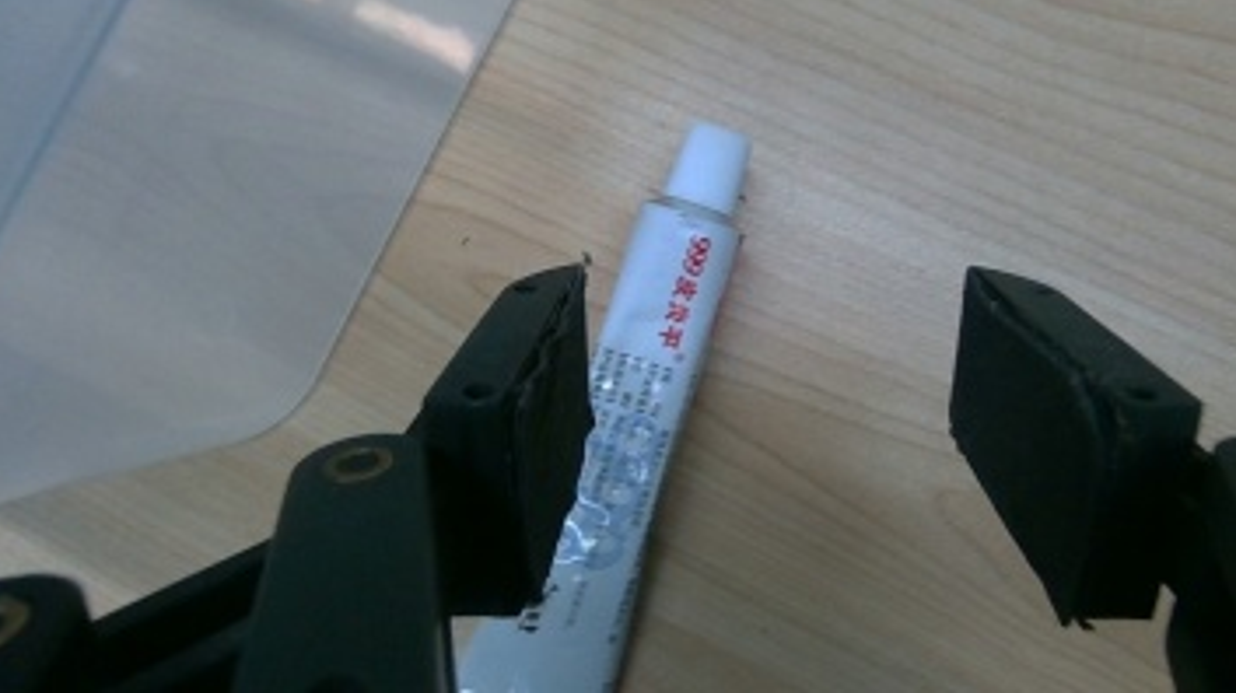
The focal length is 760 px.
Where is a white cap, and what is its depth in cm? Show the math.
Position in the image: (709, 173)
Edges: (698, 205), (724, 126)
Size in pixels = sqrt((724 - 698)^2 + (205 - 126)^2) = 83 px
Physical size ≈ 1.9 cm
Distance = focal length * physical size / size in pixels = 760 * 1.9 / 83 = 17.4 cm
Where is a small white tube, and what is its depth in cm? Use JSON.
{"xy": [547, 649], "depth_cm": 14.5}
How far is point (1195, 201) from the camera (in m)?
0.163
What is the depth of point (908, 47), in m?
0.168
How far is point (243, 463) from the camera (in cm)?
16.8
